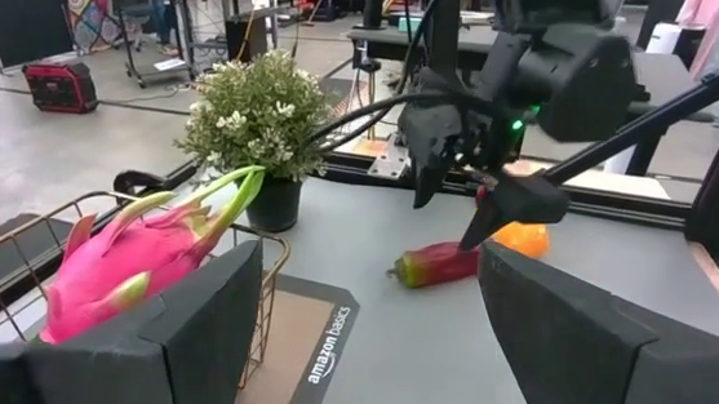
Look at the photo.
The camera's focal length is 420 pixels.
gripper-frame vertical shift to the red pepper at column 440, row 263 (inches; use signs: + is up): -7.0
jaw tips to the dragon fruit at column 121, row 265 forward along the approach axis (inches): 5.6
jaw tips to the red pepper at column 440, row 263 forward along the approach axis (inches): 11.7
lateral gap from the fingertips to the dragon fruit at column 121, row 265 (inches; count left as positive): 5.9
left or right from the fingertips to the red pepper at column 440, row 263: right
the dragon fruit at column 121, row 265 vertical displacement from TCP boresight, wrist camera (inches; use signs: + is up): -3.4
